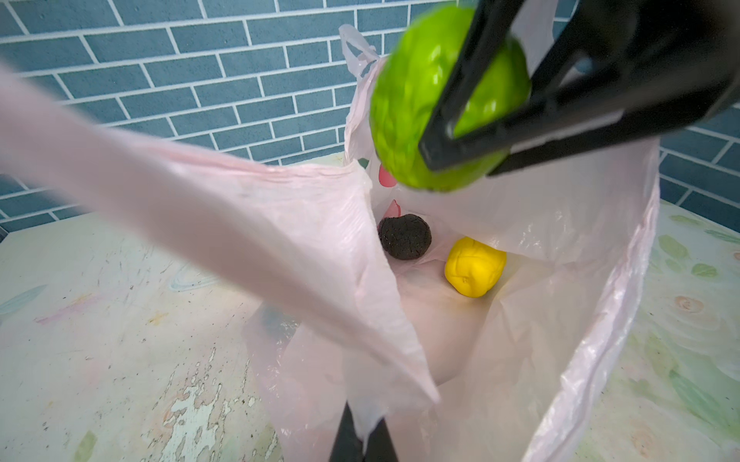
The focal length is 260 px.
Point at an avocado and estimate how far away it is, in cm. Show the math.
Position in the image: (403, 237)
Endpoints: (402, 216), (409, 260)
Span in the image = sqrt((409 - 402)**2 + (260 - 216)**2) = 45 px
True span ~ 5.4 cm
Depth = focal length * true span / span in the image = 260 * 5.4 / 45 = 31.2 cm
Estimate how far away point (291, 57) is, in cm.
53.7
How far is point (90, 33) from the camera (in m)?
0.42
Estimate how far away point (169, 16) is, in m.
0.44
